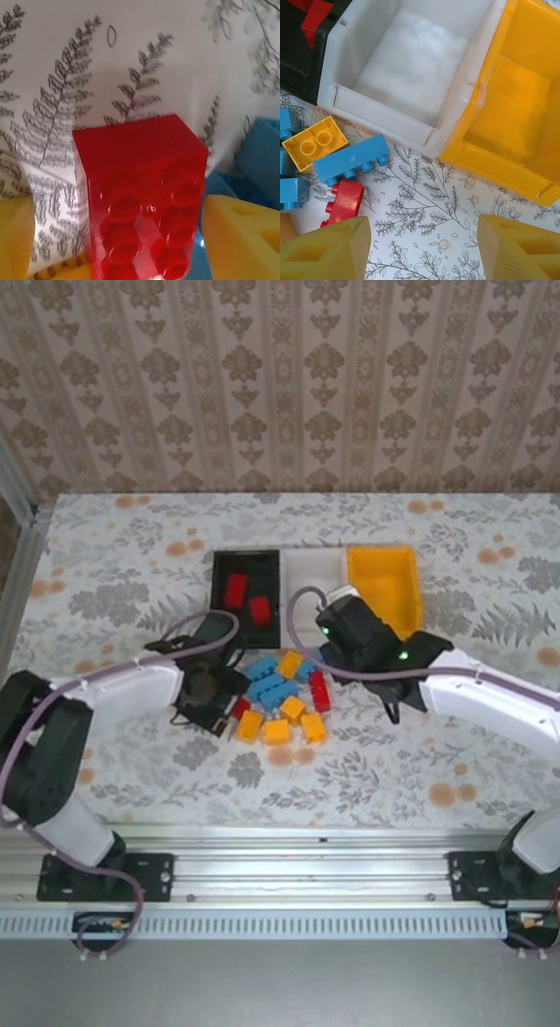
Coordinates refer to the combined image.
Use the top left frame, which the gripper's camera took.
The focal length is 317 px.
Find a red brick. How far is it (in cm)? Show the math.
Location: (140, 200)
Endpoints: (89, 210), (202, 194)
Size in the image = sqrt((202 - 89)^2 + (210 - 194)^2) = 114 px
Actual size ≈ 3.0 cm
Depth = focal length * actual size / size in the image = 317 * 3.0 / 114 = 8.3 cm
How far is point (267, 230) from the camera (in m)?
0.070
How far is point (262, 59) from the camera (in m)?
0.095
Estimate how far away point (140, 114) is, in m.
0.091
